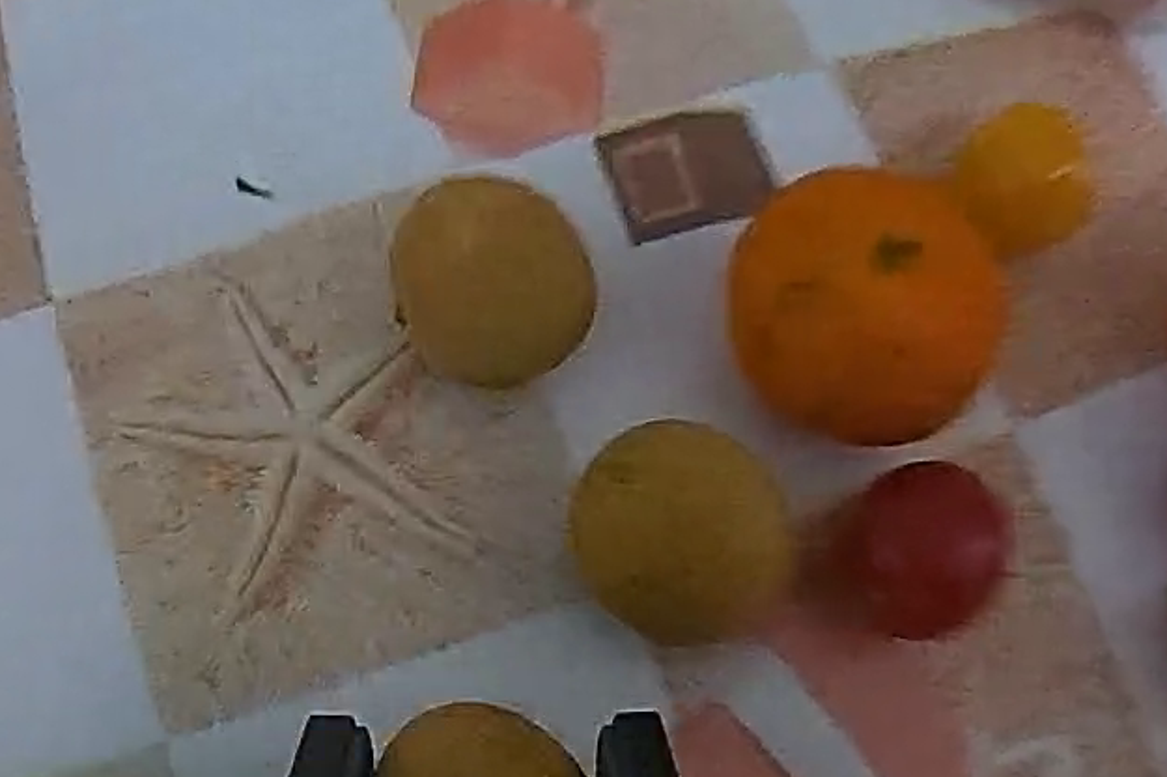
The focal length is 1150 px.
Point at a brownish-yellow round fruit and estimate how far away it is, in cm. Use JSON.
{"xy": [676, 512], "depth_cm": 13.1}
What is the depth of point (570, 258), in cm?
14.3
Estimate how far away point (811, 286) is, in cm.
13.5
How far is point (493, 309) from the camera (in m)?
0.140
